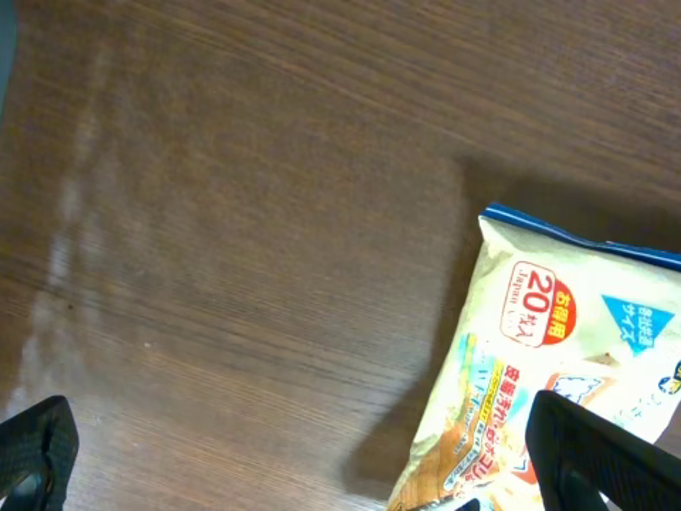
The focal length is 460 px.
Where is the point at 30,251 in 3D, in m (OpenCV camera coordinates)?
(-0.183, -0.002, 0.257)

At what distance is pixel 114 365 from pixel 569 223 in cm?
27.7

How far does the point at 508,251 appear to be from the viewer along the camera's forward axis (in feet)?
0.760

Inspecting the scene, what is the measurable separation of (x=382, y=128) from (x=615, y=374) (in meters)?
0.164

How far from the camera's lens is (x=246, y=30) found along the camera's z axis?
236mm

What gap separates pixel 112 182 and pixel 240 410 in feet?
0.511

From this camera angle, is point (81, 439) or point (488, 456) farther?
point (81, 439)

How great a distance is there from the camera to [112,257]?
0.850ft

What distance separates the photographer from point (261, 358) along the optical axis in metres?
0.273

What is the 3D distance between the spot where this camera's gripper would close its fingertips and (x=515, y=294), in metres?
0.164

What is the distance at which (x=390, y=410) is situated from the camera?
282 millimetres

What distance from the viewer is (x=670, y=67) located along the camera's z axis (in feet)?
0.801

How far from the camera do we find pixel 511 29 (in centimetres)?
23.9

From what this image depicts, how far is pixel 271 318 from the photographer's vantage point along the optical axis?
268mm

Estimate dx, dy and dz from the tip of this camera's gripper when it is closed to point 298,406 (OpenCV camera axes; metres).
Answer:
(-0.018, 0.059, 0.186)

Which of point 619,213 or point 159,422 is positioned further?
point 159,422

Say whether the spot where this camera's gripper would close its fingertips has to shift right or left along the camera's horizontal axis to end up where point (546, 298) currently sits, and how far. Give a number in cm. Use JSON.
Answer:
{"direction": "right", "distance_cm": 10.6}

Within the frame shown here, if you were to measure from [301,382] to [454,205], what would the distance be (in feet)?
0.447

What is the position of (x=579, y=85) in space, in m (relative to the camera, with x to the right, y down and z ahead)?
(0.122, -0.087, 0.245)

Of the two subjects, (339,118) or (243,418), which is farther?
(243,418)

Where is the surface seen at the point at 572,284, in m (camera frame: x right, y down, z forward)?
(0.109, 0.014, 0.226)

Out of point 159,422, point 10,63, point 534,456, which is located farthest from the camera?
point 159,422

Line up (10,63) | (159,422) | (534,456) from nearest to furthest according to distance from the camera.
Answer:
1. (534,456)
2. (10,63)
3. (159,422)

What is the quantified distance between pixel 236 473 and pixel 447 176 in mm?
224

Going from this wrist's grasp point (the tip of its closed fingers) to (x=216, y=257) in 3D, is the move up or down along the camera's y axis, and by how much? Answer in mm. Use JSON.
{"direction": "up", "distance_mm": 33}

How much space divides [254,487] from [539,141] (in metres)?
0.267

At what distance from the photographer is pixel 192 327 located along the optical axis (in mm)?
269
